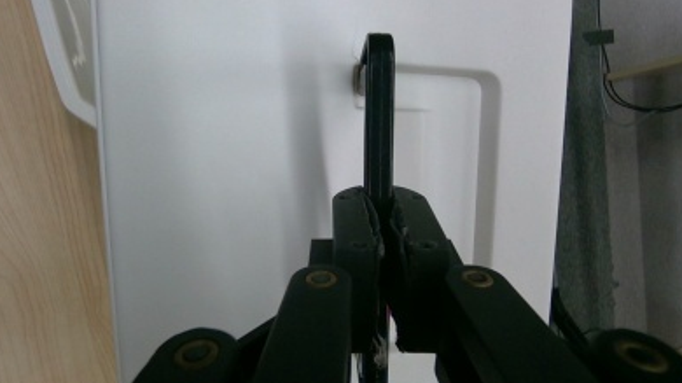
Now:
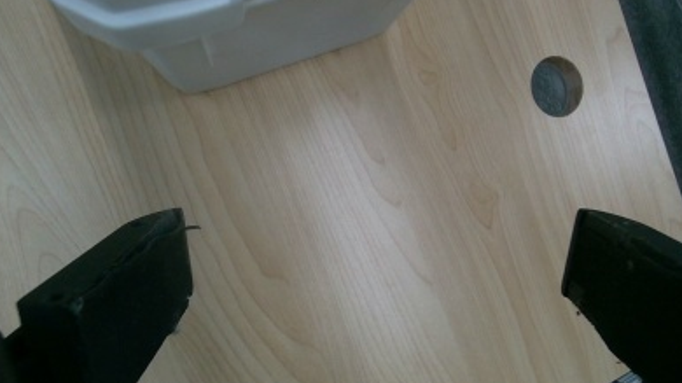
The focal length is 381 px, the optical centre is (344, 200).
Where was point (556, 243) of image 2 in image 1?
hidden
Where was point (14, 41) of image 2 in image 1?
out of view
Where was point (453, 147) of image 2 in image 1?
hidden
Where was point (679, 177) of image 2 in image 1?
[577, 241]
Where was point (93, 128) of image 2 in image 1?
[58, 146]
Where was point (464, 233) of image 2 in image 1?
hidden
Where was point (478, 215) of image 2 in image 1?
hidden
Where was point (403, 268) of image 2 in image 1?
hidden
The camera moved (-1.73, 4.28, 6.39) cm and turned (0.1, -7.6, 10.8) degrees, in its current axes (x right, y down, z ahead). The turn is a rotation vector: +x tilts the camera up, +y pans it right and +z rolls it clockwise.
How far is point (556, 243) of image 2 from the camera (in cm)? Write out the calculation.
In image 1: hidden, so can't triangulate
Estimated depth ≈ 30.8 cm
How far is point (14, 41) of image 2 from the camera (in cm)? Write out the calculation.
In image 1: out of view, so can't triangulate
Estimated depth ≈ 22.7 cm
